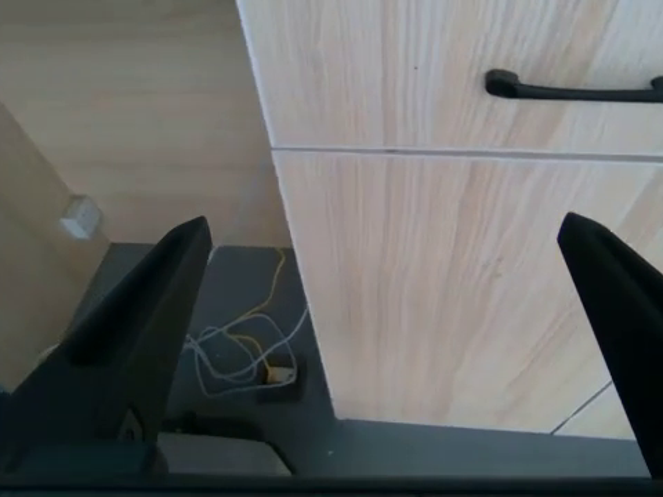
The scene depth at point (3, 89) is ninety-five centimetres.
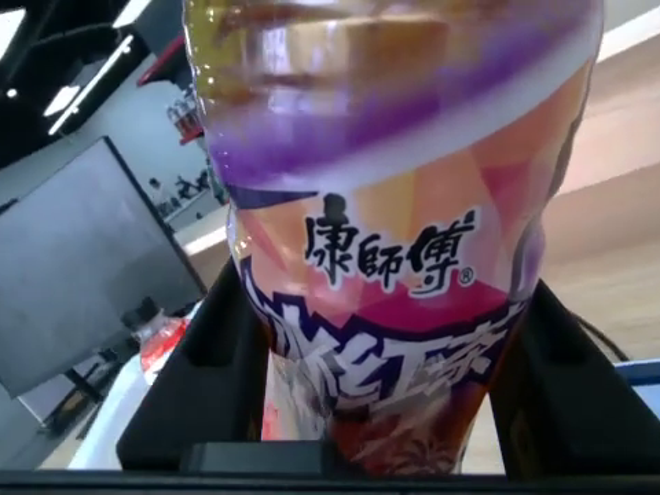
The scene depth at point (612, 343) is thirty-three centimetres.
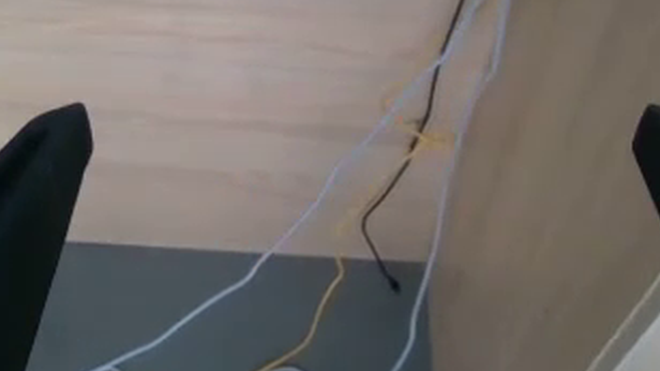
The scene depth at point (296, 217) is one hundred fifteen centimetres.
